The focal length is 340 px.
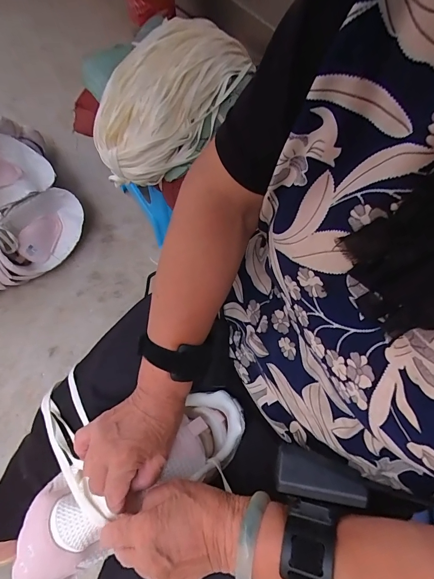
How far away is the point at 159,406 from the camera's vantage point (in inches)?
12.63

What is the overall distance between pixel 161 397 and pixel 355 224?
0.227 metres

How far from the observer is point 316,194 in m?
0.223

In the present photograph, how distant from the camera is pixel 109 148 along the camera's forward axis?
1.895ft

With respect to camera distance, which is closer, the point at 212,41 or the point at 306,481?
the point at 306,481

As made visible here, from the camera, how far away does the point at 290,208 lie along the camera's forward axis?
0.797ft

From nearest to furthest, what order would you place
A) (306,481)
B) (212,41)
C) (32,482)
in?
(306,481) → (32,482) → (212,41)

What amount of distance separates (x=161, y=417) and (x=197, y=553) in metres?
0.109

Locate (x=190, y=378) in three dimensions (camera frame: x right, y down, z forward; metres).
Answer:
(-0.026, 0.085, 0.323)

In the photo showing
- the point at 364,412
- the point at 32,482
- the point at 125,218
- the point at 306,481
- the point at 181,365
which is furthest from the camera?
the point at 125,218

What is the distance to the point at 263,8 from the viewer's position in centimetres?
87.8

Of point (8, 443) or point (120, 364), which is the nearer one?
point (120, 364)

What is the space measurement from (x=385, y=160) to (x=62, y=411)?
15.97 inches

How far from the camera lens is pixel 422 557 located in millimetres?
223

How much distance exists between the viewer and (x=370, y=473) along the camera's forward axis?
0.302m

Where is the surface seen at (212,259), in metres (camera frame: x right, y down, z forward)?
(-0.004, -0.026, 0.294)

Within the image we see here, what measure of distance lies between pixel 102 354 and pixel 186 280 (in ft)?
0.657

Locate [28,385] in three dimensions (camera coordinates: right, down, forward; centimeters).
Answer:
(-41.5, 21.1, 74.9)

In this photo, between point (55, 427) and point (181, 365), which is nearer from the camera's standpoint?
point (181, 365)

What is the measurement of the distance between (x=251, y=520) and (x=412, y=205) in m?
0.251

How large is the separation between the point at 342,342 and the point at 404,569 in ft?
0.491

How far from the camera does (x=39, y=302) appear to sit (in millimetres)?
809

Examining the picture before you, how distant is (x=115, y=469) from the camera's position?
0.297 meters
